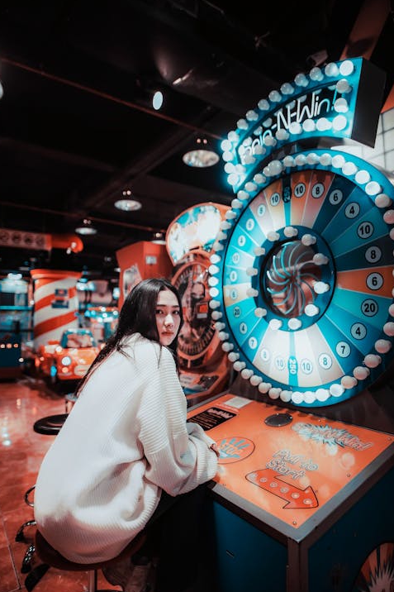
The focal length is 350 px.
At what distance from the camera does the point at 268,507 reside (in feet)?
4.05

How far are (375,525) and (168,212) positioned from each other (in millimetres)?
9677

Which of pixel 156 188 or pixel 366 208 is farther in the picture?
pixel 156 188

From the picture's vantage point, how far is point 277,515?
46.6 inches

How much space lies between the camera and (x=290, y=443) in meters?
1.64

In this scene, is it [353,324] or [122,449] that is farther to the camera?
[353,324]

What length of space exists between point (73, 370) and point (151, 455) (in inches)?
245

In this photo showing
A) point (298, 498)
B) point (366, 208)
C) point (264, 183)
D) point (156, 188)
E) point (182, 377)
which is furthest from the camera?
point (156, 188)

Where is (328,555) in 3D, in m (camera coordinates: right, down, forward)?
(0.44, 0.86, 1.19)

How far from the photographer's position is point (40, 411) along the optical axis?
6291mm

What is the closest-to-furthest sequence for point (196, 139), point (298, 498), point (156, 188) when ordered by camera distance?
point (298, 498)
point (196, 139)
point (156, 188)

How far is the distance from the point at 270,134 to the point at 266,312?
3.61ft

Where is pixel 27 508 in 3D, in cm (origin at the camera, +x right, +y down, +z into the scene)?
(-150, 188, 312)

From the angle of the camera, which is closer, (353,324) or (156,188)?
(353,324)

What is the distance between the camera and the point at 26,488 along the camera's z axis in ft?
11.3

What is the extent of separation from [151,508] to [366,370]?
109cm

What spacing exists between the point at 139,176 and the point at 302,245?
5.15 m

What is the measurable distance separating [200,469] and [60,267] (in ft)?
33.4

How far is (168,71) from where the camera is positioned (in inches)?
129

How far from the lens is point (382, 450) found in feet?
4.80

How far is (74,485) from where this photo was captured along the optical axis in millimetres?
1264

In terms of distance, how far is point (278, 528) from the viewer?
1131 millimetres

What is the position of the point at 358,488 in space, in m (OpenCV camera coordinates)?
(0.58, 0.68, 1.26)
